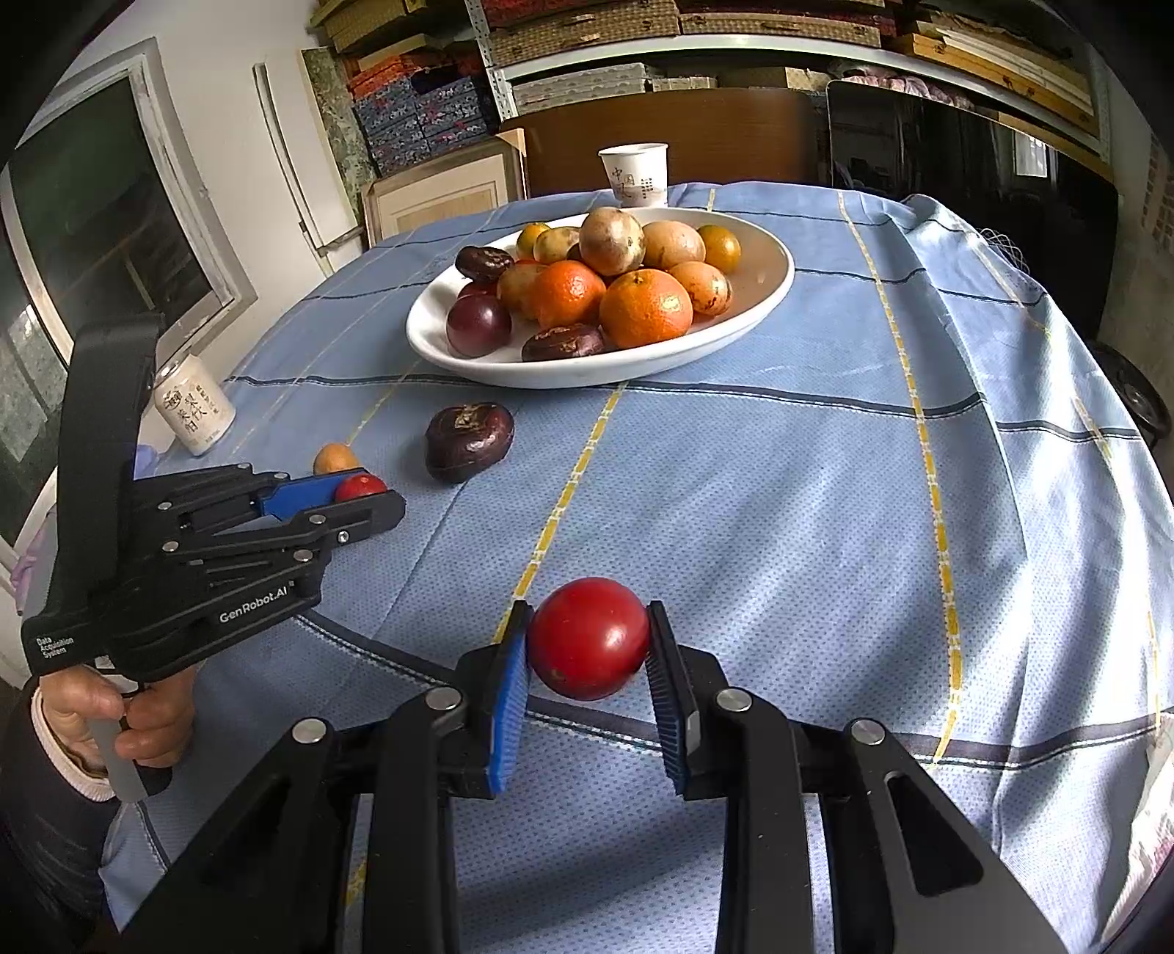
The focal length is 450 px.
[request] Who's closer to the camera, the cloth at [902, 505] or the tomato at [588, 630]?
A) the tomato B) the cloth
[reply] A)
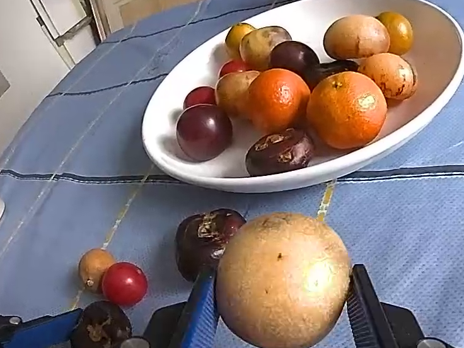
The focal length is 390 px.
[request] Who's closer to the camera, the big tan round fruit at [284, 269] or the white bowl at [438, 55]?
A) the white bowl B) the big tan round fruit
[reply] B)
